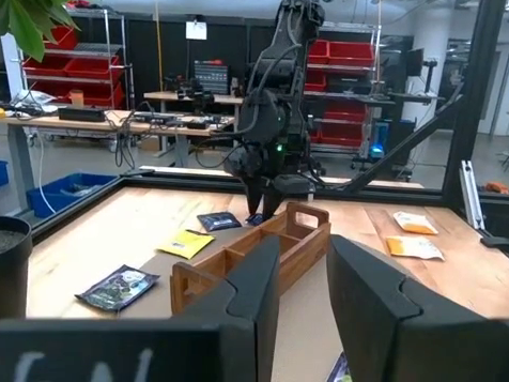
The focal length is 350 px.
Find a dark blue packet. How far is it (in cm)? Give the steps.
Location: (221, 220)
Endpoints: (202, 223), (235, 218)
Size in pixels = √((235 - 202)² + (223 - 218)²) = 33 px
Actual size ≈ 5.9 cm
Depth = focal length × actual size / size in pixels = 350 × 5.9 / 33 = 62.6 cm
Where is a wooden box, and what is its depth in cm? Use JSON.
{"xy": [305, 241], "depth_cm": 46.0}
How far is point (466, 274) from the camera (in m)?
0.490
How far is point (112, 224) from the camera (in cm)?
58.5
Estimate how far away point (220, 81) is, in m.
4.040
